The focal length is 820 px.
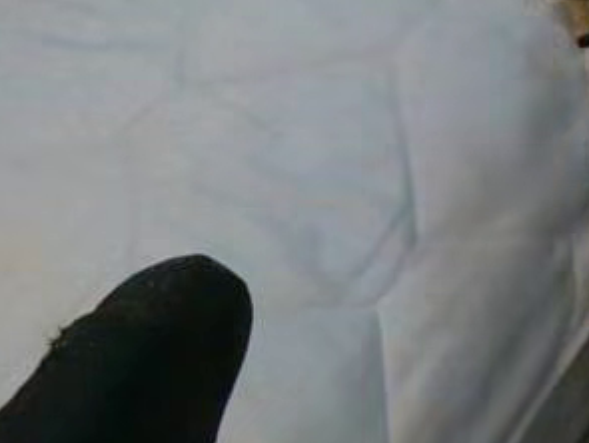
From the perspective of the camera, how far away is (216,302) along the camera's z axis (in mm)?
96

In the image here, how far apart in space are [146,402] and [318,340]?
24.8 centimetres

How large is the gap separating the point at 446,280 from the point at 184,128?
131 mm

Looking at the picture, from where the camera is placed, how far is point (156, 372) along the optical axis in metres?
0.079

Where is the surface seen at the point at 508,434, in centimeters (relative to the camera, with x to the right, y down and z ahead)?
(9.6, 9.6, 35.6)

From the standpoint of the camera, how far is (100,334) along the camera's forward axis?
0.082 meters

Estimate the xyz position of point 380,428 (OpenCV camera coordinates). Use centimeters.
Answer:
(3.4, 8.2, 32.0)

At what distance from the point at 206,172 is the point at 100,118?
0.063 metres

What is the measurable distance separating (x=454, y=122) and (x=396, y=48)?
0.043 m

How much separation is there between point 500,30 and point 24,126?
0.717ft

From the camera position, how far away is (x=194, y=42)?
1.285 feet

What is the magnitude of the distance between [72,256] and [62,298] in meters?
0.019

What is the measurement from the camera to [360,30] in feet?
1.207

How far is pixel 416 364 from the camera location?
32.6 cm

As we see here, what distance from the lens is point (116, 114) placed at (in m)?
0.384

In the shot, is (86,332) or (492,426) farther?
(492,426)

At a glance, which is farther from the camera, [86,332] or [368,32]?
[368,32]

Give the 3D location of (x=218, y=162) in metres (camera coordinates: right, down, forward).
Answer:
(-0.031, -0.024, 0.356)

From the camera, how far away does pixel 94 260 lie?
0.350 m

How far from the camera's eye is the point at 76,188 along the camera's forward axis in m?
0.370

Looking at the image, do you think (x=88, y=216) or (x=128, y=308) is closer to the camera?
(x=128, y=308)
